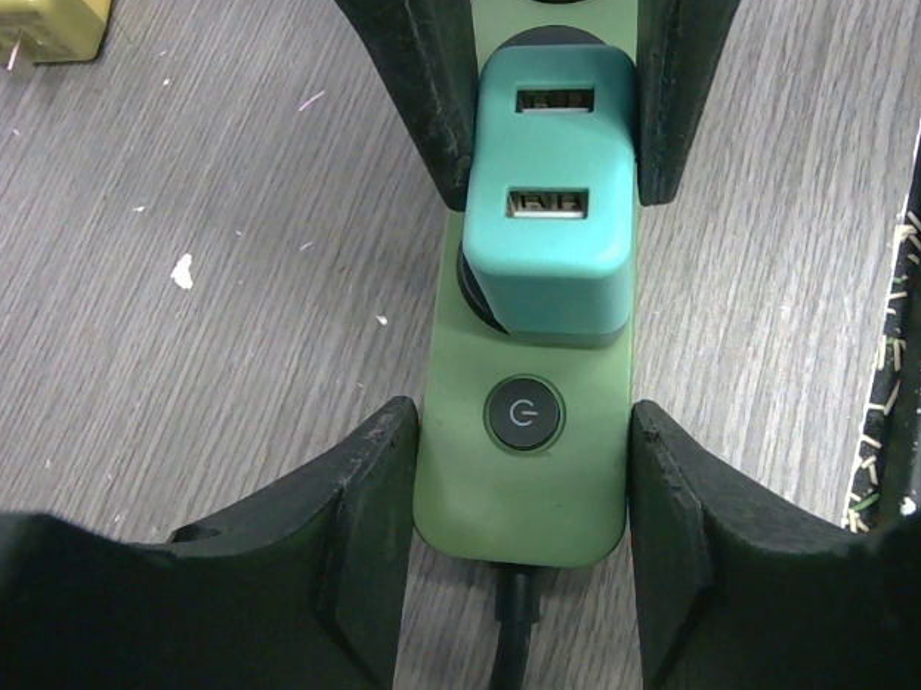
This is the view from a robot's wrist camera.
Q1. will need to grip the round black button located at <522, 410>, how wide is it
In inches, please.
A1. Something like 0.6in.

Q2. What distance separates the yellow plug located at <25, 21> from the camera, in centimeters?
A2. About 19.1cm from the camera.

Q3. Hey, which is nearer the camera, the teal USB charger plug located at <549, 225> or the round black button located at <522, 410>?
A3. Looks like the teal USB charger plug.

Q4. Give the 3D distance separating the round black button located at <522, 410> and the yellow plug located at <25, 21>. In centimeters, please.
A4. Looks like 19.5cm.

